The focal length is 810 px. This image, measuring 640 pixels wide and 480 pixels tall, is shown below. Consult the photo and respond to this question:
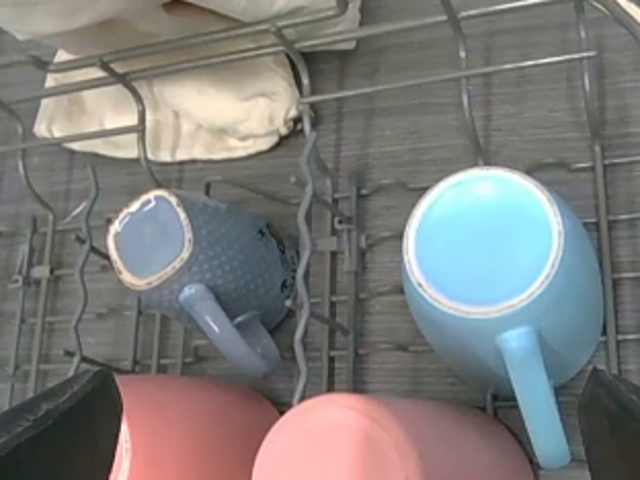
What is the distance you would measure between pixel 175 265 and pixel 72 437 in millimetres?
226

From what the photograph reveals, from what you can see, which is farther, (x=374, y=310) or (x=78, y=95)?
(x=78, y=95)

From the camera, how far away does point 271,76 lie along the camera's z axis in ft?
1.493

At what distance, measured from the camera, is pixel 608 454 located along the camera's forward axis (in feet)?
0.420

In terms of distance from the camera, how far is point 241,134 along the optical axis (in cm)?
45.9

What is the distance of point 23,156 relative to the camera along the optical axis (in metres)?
0.538

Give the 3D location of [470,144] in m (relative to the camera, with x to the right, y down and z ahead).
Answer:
(0.079, -0.049, 0.422)

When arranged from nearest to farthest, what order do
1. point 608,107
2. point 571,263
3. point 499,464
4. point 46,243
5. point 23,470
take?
point 23,470, point 571,263, point 499,464, point 608,107, point 46,243

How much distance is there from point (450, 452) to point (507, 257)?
0.070 meters

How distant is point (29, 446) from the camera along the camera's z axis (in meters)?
0.113

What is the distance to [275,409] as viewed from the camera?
1.304 ft

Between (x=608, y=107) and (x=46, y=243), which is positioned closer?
(x=608, y=107)

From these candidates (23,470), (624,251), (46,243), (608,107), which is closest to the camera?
(23,470)

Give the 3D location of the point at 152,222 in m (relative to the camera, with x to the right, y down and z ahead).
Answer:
(-0.074, -0.007, 0.365)

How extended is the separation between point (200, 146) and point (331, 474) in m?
0.271

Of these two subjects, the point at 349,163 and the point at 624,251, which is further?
the point at 349,163

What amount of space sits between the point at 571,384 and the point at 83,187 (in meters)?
0.322

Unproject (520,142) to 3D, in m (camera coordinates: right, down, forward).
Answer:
(0.102, -0.049, 0.411)

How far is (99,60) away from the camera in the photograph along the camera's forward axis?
43.0 cm

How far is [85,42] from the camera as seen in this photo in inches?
16.37

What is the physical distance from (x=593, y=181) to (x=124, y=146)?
275mm

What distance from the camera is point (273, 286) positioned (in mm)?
404
